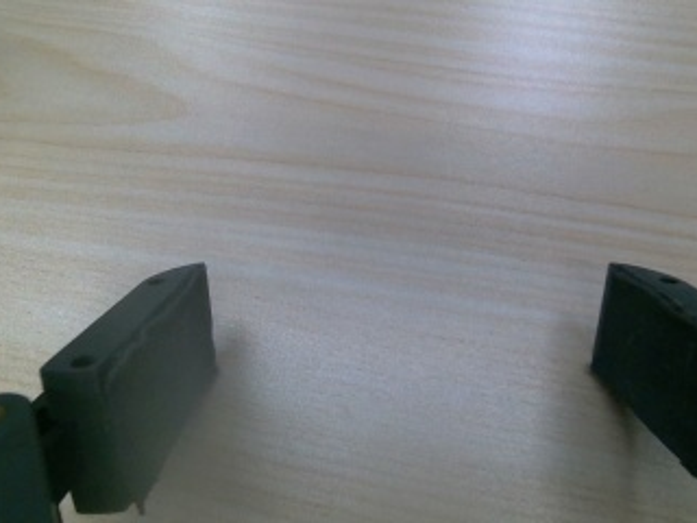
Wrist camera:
camera distance: the spot at column 685, row 439 less than the spot at column 482, row 484? (yes/no) -> yes
camera distance: the spot at column 277, row 467 less than the spot at column 495, row 201? (yes/no) -> yes
camera distance: the spot at column 260, row 35 less than the spot at column 286, row 465? (yes/no) -> no
Camera distance of the spot at column 512, row 64 (inches)? Digits only. -> 5.7
